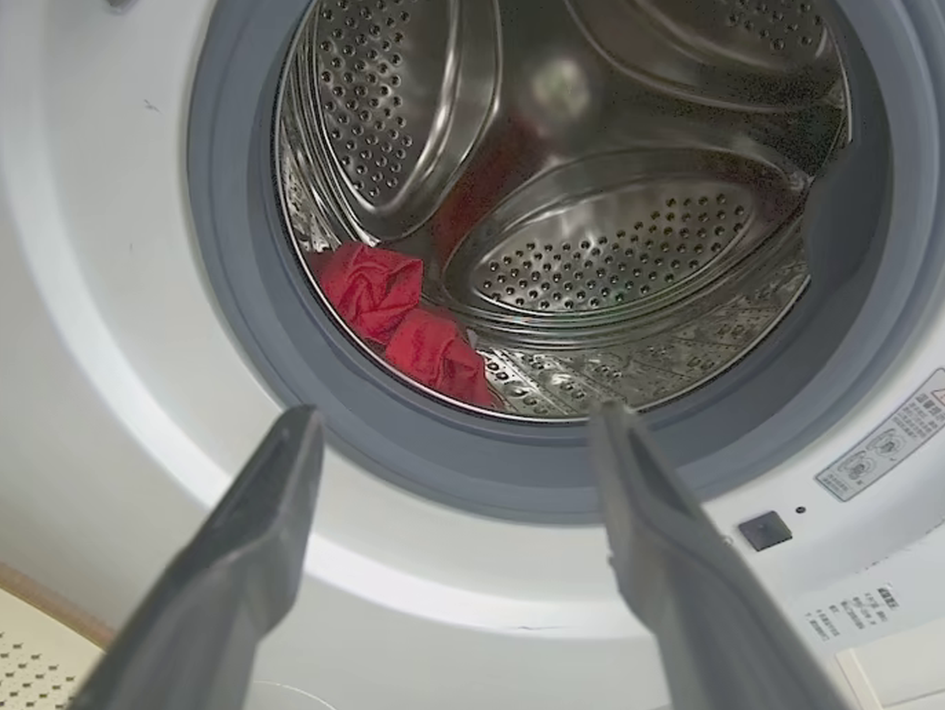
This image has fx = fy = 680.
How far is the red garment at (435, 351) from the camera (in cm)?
52.5
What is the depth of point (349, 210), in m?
0.726
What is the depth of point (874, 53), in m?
0.252
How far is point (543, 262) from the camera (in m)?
0.735
